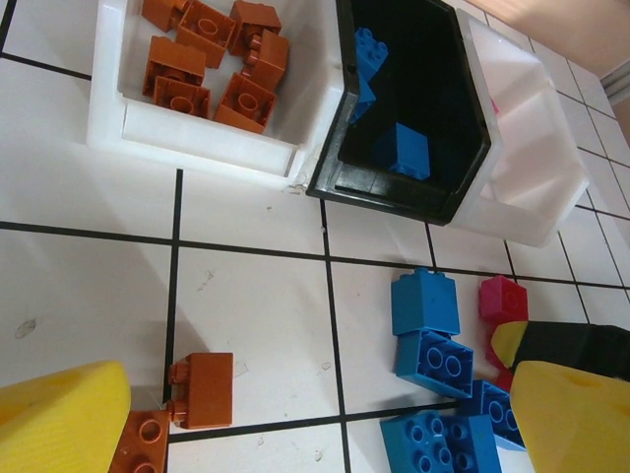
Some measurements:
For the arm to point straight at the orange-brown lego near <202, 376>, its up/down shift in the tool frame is 6 centimeters down.
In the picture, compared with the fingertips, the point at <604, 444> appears lower.
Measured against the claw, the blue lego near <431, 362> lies right.
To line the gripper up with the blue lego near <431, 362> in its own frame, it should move 8 centimeters to the right and 11 centimeters down.
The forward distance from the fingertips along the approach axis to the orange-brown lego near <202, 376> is 6 centimeters.
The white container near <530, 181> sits 35 centimeters from the gripper's fingertips.
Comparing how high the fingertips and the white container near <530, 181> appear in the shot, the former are lower.
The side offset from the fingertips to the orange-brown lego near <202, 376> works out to 5 centimeters to the left.
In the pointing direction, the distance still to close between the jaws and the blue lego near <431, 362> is 12 centimeters.
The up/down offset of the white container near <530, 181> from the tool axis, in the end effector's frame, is 4 centimeters down.
